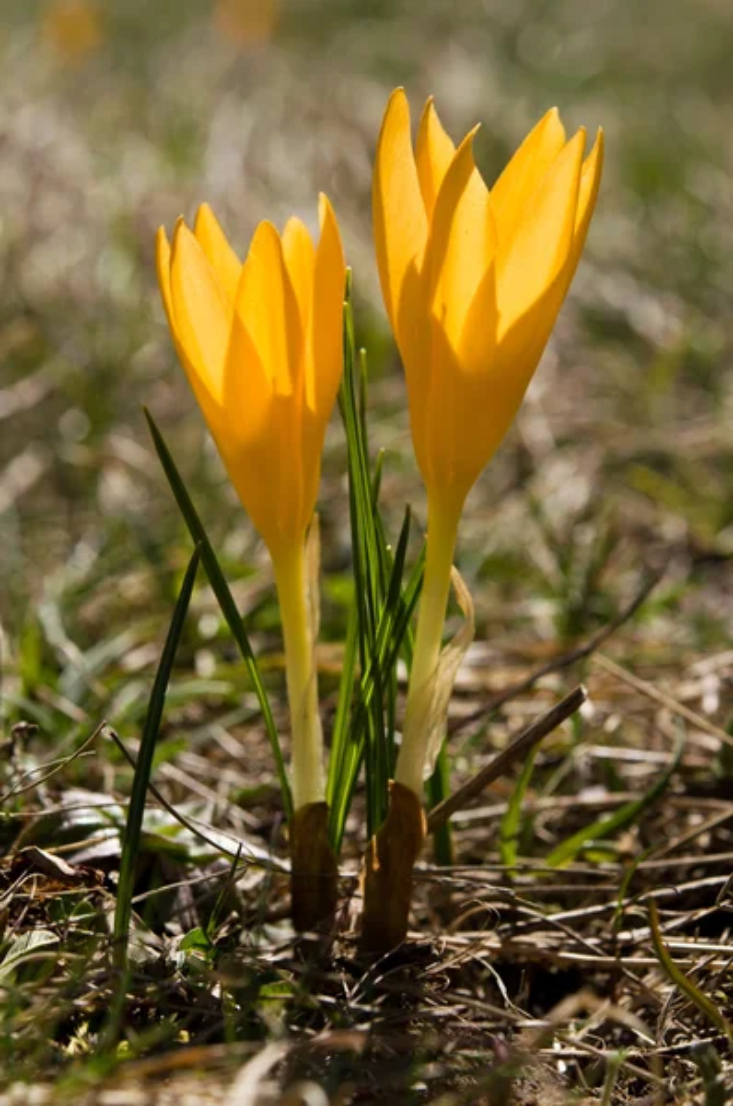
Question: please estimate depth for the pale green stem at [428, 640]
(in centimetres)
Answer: 22.4 centimetres

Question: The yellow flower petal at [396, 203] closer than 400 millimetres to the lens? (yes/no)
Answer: yes

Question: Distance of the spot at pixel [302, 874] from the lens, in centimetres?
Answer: 23.6 centimetres

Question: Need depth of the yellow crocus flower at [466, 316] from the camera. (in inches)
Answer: 8.1 inches

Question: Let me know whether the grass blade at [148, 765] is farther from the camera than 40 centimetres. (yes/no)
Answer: no

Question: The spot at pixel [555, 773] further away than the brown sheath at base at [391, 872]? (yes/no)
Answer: yes

